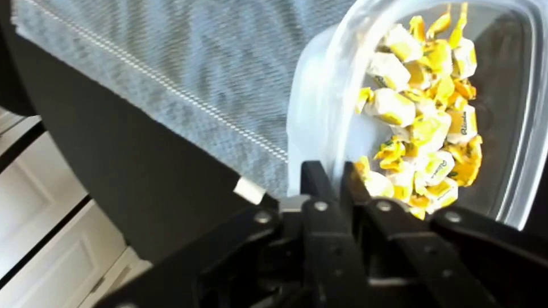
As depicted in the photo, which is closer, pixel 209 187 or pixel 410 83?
pixel 410 83

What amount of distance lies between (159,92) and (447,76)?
350 millimetres

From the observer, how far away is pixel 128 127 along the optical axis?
538mm

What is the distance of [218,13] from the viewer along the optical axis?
0.385m

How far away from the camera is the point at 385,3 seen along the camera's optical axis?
16.5 centimetres

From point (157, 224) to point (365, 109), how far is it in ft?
1.735

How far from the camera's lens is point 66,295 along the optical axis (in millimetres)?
1895

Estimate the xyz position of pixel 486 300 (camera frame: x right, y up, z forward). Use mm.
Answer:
(43, -30, 86)

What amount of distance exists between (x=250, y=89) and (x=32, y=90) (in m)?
0.342

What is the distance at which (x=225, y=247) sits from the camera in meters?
0.110

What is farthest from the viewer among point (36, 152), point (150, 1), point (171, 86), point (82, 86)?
point (36, 152)

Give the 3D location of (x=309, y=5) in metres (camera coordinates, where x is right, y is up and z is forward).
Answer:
(0.029, 0.124, 0.352)

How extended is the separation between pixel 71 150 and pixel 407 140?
557 mm

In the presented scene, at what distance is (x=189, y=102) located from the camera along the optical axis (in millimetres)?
466

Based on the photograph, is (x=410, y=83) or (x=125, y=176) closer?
(x=410, y=83)

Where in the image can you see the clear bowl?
[311,104]

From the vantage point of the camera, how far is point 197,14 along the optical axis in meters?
0.394

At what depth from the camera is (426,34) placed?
19.3 centimetres
